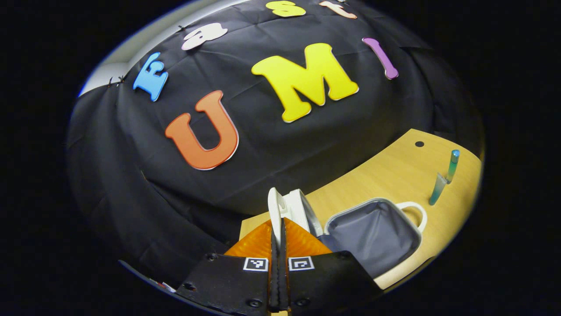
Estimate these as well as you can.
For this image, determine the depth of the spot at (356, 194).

I'd estimate 44 cm.

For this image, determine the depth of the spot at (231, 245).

I'd estimate 62 cm.

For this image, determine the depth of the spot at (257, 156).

I'd estimate 49 cm.

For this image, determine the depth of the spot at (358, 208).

I'd estimate 33 cm.

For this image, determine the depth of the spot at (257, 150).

I'd estimate 49 cm.

